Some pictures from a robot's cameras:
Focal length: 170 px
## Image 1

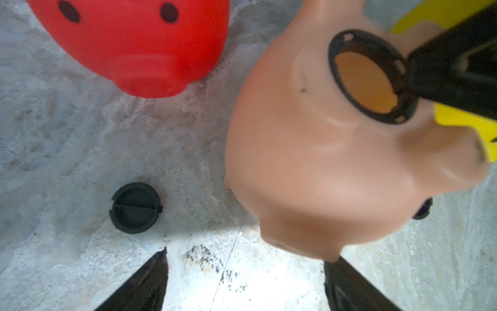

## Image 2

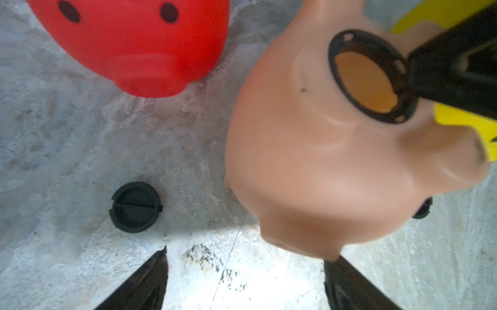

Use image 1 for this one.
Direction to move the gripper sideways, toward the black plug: left.
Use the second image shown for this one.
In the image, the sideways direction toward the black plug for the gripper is left.
